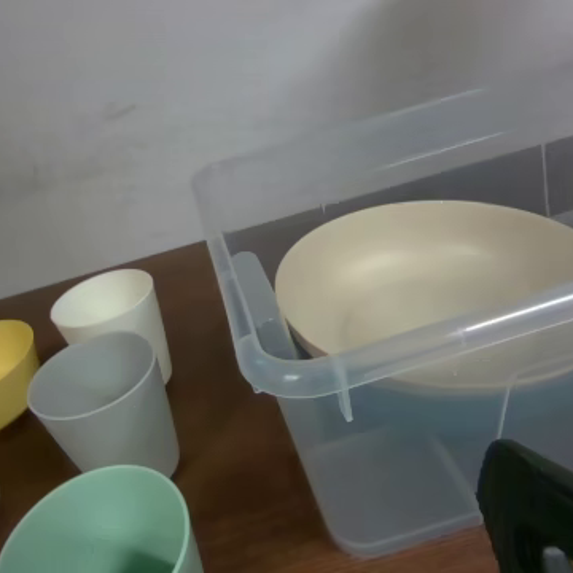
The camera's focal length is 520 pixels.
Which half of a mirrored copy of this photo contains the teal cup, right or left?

right

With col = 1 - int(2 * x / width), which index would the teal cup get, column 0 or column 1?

column 1

